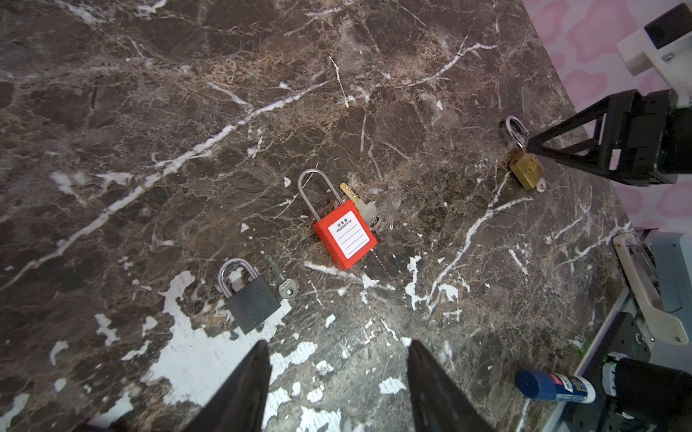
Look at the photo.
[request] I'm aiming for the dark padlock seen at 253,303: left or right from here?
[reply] left
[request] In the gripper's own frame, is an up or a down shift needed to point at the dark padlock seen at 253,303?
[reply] down
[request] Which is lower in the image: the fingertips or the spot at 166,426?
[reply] the spot at 166,426
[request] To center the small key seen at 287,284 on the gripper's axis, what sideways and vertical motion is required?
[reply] left 4.0 cm; down 5.2 cm
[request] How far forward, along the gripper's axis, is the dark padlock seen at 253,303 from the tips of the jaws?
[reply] 7.4 cm
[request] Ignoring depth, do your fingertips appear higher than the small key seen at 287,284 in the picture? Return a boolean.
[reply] false
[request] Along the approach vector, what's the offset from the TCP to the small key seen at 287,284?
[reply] 9.7 cm
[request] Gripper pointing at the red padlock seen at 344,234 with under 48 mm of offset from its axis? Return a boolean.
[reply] true
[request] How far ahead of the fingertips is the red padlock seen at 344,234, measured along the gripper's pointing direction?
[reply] 11.8 cm
